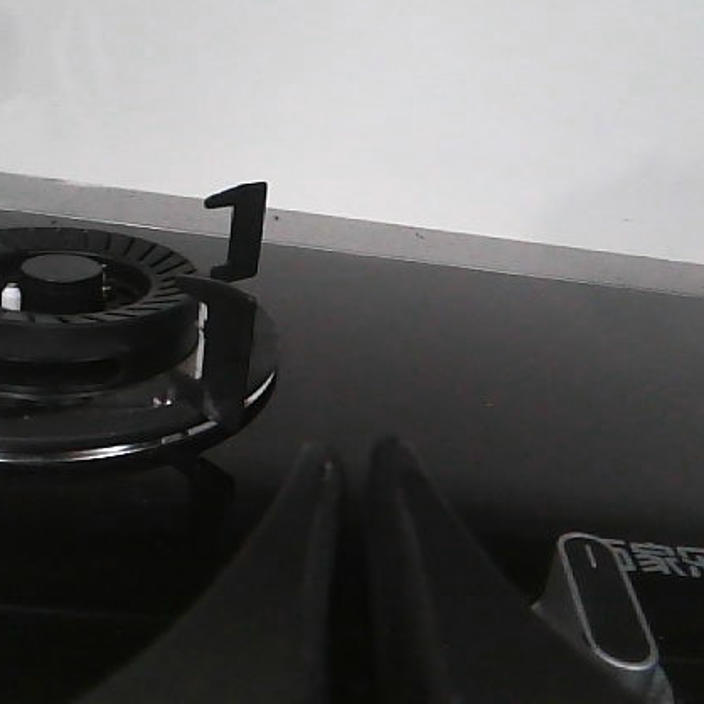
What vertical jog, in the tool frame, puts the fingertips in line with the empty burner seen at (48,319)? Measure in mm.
down: 51
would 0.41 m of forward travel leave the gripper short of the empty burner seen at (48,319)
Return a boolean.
False
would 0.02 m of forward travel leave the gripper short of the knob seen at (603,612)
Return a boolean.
True
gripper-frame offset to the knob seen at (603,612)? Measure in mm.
right: 55, down: 64, forward: 48
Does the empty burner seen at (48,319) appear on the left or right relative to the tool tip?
left
